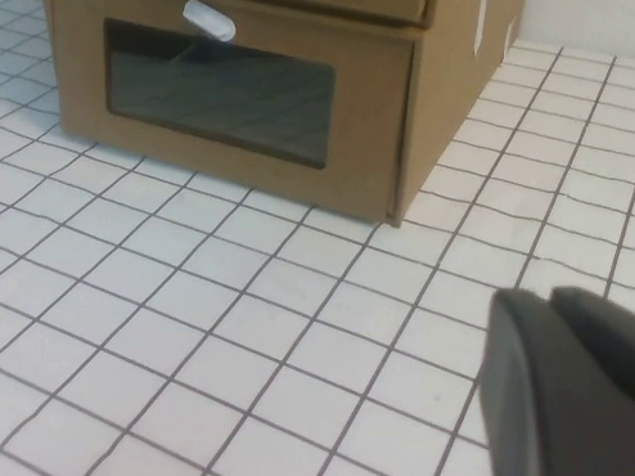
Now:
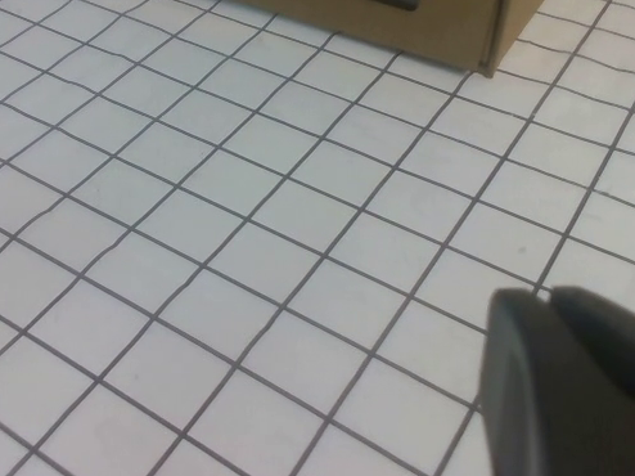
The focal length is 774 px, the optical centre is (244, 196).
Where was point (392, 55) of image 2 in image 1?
[307, 209]
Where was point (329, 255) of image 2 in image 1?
[252, 412]
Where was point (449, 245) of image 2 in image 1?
[368, 396]
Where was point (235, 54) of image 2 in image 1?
[158, 212]
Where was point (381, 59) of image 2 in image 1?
[296, 213]
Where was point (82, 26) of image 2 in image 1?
[8, 189]
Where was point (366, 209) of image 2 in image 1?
[287, 362]
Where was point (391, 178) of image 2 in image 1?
[310, 329]
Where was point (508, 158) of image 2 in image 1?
[418, 306]
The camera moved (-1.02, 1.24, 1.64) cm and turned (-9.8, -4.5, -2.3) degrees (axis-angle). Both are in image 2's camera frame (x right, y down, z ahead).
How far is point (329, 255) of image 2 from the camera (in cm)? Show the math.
In image 1: (252, 412)
Lens distortion: small
Corrected for the turn = (252, 412) rotated by (9.8, 4.5, 2.3) degrees = (306, 276)
Parallax in x = 306 − 329 = -23 px
Pixels from centre = 306 − 244 = 62 px
Depth = (focal length × move right − pixels from centre × move ahead) ÷ parallax = (774 × (-1.02) − 62 × 1.64) ÷ (-23) = (-789.48 − 101.68) ÷ (-23) = -891.16 ÷ (-23) = 38.7 cm
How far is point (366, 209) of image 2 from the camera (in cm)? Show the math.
In image 1: (287, 362)
Lens distortion: small
Corrected for the turn = (287, 362) rotated by (9.8, 4.5, 2.3) degrees = (343, 231)
Parallax in x = 343 − 366 = -23 px
Pixels from centre = 343 − 244 = 99 px
Depth = (focal length × move right − pixels from centre × move ahead) ÷ parallax = (774 × (-1.02) − 99 × 1.64) ÷ (-23) = (-789.48 − 162.36) ÷ (-23) = -951.84 ÷ (-23) = 41.4 cm
